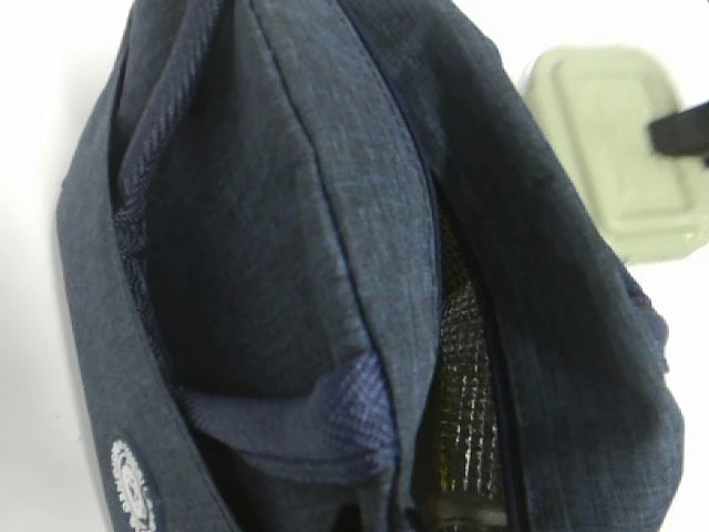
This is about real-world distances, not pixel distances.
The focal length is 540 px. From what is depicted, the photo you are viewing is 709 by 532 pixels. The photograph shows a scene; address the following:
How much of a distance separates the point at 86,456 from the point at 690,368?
0.400 meters

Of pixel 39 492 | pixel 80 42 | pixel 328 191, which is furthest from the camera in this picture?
pixel 80 42

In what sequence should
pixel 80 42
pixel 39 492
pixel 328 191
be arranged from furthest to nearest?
pixel 80 42 → pixel 39 492 → pixel 328 191

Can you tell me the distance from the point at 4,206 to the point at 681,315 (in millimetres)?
460

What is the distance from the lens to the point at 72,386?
26.2cm

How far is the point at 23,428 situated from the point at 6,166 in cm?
13.7

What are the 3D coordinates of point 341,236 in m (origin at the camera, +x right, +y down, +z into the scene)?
(-0.003, -0.003, 0.124)

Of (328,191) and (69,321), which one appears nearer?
(328,191)

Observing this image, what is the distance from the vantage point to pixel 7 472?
0.239 meters

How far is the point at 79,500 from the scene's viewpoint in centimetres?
24.5

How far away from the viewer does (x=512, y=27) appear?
0.488m

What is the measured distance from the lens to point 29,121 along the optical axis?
307 mm

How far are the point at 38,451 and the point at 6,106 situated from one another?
18.7 cm

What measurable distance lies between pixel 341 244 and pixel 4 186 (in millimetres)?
246

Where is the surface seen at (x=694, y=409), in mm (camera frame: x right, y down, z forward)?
(240, 114, 389)

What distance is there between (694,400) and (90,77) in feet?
1.505

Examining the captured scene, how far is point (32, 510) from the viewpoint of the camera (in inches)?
9.34

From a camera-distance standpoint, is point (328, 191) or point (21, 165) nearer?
point (328, 191)

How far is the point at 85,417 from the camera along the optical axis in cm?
25.9

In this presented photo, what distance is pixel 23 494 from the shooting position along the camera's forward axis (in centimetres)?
23.8

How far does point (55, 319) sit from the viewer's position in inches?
10.68

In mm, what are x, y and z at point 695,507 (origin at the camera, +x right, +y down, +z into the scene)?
(221, 168, 356)
